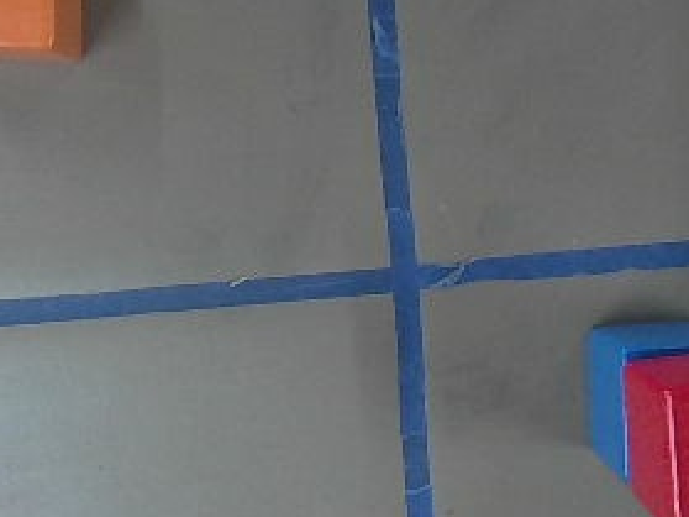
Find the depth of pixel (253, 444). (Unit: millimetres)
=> ~446 millimetres
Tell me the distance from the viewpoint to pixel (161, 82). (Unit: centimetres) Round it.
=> ~43 centimetres
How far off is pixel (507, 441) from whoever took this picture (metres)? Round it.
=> ~0.45 metres
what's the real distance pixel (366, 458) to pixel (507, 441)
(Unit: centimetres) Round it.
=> ~6 centimetres
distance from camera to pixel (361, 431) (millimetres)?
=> ~447 millimetres
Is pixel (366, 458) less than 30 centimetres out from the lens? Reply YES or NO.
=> NO
